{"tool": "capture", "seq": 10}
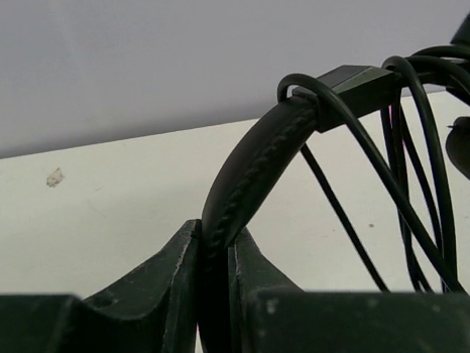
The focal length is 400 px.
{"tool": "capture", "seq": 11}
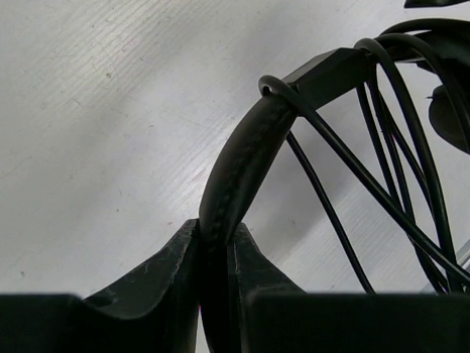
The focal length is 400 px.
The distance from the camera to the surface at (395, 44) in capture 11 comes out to 4.9 in.
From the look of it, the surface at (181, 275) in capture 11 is 3.7 in from the camera.
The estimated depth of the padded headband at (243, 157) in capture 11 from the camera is 4.6 in.
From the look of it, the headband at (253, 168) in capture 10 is 4.4 in from the camera.
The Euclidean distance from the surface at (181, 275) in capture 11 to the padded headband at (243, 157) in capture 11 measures 1.6 in.
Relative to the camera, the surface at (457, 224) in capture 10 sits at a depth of 22.5 in.
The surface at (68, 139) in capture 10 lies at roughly 24.0 in from the camera.
